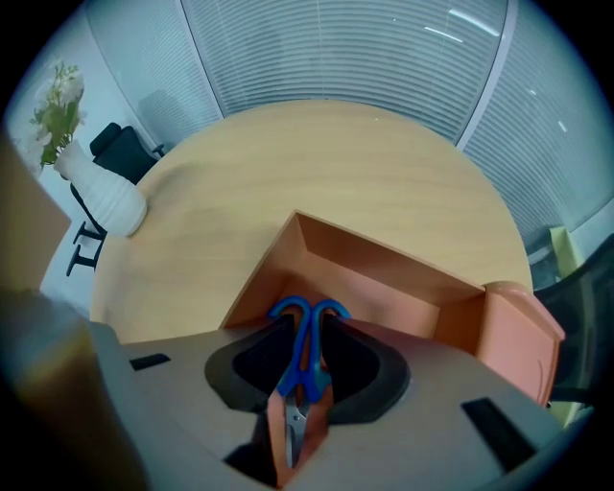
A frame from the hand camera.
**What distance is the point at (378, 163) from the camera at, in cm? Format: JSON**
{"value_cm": 19.5}

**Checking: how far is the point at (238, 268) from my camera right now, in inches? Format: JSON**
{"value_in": 5.4}

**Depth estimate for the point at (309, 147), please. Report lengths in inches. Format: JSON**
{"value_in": 8.8}

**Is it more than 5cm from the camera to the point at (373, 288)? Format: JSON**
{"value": true}

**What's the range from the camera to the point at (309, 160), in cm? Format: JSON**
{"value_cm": 20.4}

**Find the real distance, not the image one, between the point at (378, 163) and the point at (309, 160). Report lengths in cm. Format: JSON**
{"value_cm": 10.8}

